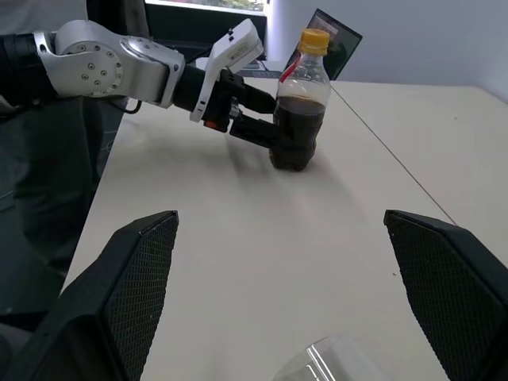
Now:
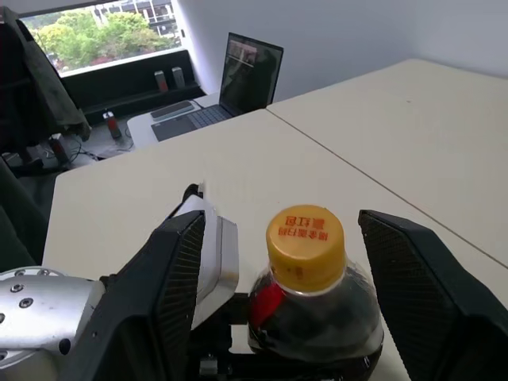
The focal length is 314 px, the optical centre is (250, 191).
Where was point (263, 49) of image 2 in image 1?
[343, 34]
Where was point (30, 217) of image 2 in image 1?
[89, 109]
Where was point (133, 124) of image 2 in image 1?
[201, 63]
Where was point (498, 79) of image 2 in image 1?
out of view
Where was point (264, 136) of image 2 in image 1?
hidden
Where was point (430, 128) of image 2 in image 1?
[464, 142]
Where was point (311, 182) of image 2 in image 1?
[346, 145]
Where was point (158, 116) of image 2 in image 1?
hidden
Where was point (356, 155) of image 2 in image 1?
[391, 139]
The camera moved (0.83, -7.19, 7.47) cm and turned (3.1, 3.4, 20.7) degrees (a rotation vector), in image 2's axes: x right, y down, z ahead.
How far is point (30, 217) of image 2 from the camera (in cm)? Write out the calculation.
In image 1: (89, 109)
Lens distortion: small
With the camera's turn undone = (89, 109) rotated by (-3.1, -3.4, -20.7) degrees = (50, 191)
Shift in y = 191 - 217 = -26 px
Pixels from centre = 191 - 191 = 0 px
Depth = (focal length * move down - pixels from centre * move ahead) / shift = (314 * (-7.19) - 0 * 7.47) / (-26) = (-2257.66 - 0) / (-26) = -2257.66 / (-26) = 86.8 cm
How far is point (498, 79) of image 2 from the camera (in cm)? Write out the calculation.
In image 1: out of view, so can't triangulate
Depth ~ 54.9 cm
